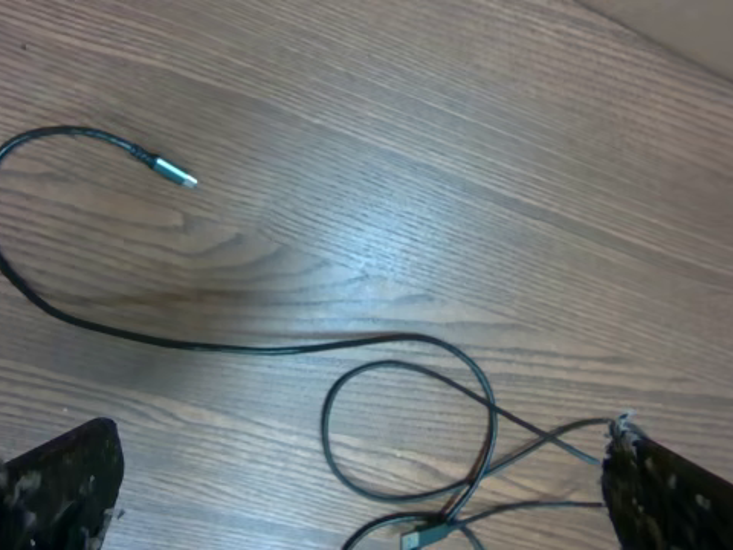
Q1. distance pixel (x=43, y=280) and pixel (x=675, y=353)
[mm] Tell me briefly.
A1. The direct distance between pixel (x=43, y=280) and pixel (x=675, y=353) works out to 495 mm.

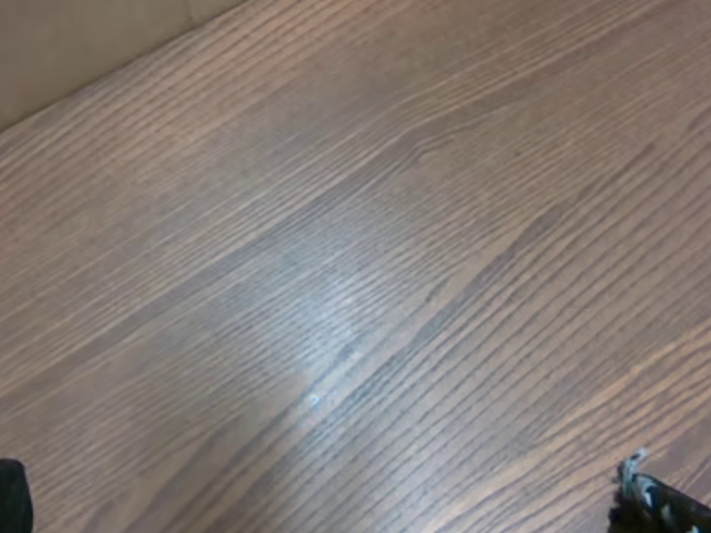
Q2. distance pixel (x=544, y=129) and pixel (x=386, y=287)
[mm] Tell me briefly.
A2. The direct distance between pixel (x=544, y=129) and pixel (x=386, y=287) works out to 169 mm.

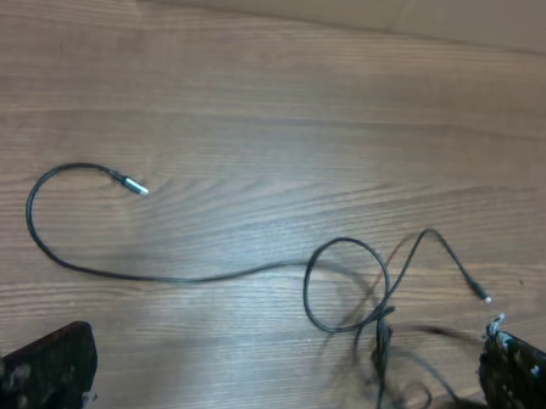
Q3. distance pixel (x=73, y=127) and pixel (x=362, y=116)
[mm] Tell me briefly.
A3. The direct distance between pixel (x=73, y=127) and pixel (x=362, y=116) works out to 386 mm.

